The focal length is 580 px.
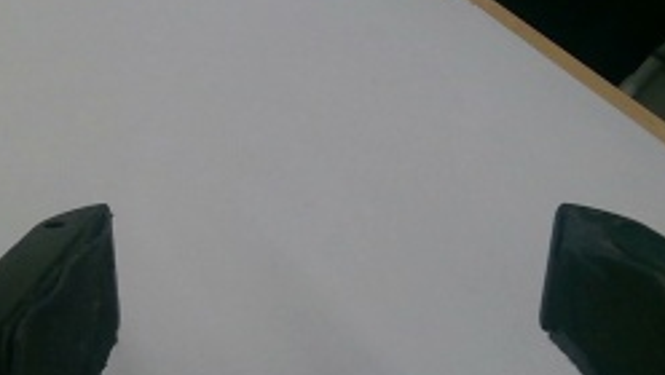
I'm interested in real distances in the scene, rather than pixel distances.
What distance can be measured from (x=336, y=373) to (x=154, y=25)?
0.182 metres

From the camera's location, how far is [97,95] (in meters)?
0.220

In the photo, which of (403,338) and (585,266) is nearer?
(585,266)

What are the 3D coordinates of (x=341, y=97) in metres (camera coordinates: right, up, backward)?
(0.004, 0.044, -0.288)

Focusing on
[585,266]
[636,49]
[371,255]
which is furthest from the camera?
[636,49]

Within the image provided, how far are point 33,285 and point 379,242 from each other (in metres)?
0.167

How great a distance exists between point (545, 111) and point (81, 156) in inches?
10.99

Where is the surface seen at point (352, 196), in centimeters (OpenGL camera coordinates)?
(0.8, -0.4, -23.8)

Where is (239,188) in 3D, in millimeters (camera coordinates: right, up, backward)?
(-35, -1, -215)

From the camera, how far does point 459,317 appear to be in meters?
0.214

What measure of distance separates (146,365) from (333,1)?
270 mm

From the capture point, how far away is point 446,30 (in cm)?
39.7

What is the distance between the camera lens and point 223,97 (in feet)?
0.822

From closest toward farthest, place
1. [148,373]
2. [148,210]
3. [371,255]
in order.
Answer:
[148,373] < [148,210] < [371,255]

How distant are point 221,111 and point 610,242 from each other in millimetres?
183

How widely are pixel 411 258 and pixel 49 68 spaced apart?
6.28 inches

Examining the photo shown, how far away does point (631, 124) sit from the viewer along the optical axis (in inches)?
15.85

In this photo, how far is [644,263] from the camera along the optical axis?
0.080 m

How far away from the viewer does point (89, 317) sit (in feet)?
0.266

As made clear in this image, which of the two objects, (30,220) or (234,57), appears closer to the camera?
(30,220)

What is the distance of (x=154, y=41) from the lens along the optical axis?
26.0 cm

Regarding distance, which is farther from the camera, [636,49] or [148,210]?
[636,49]

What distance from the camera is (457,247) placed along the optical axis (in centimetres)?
24.1
